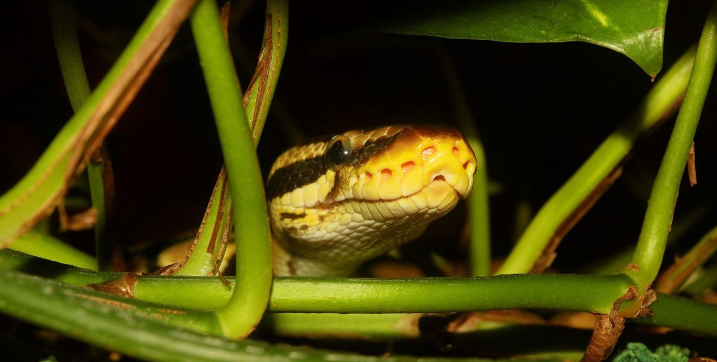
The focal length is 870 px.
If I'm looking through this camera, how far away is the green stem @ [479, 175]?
around 7.6 in
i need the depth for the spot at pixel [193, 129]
around 9.4 in
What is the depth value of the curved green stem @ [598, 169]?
around 7.2 in
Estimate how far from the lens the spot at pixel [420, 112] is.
around 9.5 in
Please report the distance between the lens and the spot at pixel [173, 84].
around 9.1 in
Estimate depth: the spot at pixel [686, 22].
around 8.0 in
